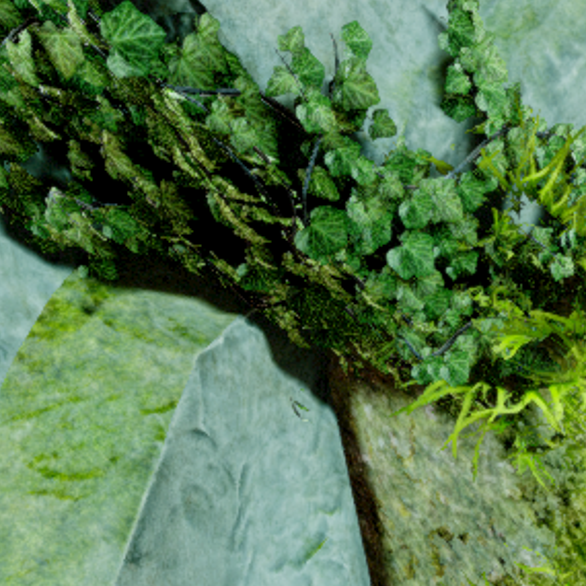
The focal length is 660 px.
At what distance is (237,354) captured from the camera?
115 inches

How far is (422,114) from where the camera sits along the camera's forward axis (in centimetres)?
280

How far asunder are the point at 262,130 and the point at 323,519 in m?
1.91

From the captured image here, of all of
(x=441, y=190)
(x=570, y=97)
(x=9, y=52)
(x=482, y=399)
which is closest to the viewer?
(x=9, y=52)

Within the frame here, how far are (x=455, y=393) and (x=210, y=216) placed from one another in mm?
1395

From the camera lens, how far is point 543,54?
3081 mm

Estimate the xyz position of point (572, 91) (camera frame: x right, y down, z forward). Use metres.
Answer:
(1.19, -0.85, 3.10)

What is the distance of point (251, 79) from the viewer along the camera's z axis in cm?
238

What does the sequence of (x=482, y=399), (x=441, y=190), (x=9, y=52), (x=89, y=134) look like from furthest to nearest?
(x=482, y=399) > (x=441, y=190) > (x=89, y=134) > (x=9, y=52)

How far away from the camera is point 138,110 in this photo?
2.40 metres

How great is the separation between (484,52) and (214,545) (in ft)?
7.63

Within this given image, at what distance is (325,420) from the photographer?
11.1ft

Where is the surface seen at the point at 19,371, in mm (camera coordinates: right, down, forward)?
(-1162, 335, 2655)

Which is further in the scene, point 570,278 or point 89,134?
point 570,278

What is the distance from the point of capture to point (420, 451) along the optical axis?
3.24m

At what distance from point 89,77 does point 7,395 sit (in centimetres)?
130

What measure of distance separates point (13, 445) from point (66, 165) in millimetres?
1465

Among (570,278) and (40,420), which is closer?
(40,420)

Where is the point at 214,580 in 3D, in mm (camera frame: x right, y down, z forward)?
(-340, 1235, 2680)

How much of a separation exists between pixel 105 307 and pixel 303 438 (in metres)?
1.16

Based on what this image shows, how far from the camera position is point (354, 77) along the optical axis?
2405mm

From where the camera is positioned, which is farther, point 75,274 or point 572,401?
point 75,274

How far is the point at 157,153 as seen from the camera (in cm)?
284
